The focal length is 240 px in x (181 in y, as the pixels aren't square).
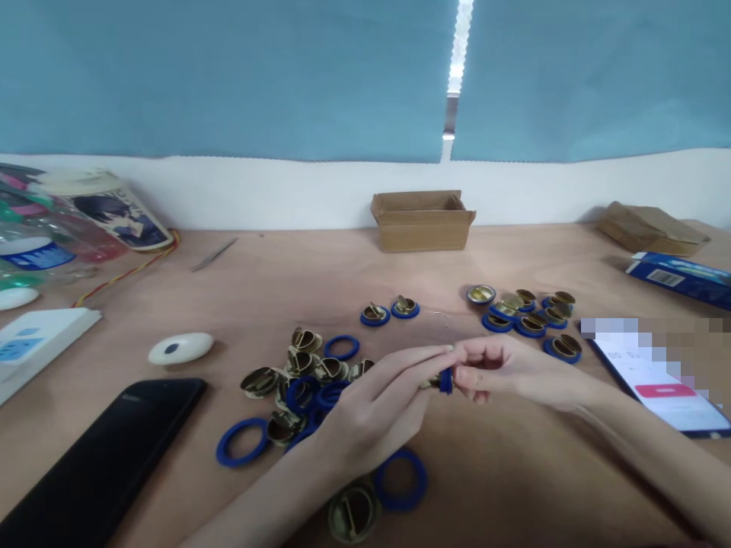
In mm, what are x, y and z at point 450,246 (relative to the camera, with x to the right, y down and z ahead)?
(176, -75, 471)

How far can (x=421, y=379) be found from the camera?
6.60 inches

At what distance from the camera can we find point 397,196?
1.582ft

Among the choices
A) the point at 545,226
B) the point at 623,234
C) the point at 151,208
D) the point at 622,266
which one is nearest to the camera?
the point at 622,266

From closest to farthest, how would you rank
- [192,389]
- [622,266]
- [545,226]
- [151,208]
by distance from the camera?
[192,389] < [622,266] < [545,226] < [151,208]

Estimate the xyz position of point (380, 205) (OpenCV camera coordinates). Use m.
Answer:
(0.033, -0.184, 0.485)

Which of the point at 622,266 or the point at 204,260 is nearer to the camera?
the point at 622,266

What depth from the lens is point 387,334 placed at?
33.6 centimetres

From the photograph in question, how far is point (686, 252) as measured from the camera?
0.344 metres

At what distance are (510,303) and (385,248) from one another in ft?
0.898

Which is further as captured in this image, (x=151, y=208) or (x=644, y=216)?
(x=151, y=208)

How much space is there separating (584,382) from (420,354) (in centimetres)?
13.3

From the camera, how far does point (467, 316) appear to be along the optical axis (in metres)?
0.334

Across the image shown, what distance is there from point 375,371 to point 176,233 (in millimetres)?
669

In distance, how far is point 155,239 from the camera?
58.1 centimetres

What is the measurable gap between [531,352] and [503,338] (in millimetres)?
26

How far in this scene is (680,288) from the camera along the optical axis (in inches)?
11.39

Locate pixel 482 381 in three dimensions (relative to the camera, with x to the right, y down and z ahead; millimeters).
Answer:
(92, 113, 175)

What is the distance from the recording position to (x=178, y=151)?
0.516 metres

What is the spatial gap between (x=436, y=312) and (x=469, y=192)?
16.59 inches

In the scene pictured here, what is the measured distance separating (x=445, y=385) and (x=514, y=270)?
33.4cm

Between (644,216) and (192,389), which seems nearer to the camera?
(192,389)

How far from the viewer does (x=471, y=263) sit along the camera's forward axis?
17.17 inches
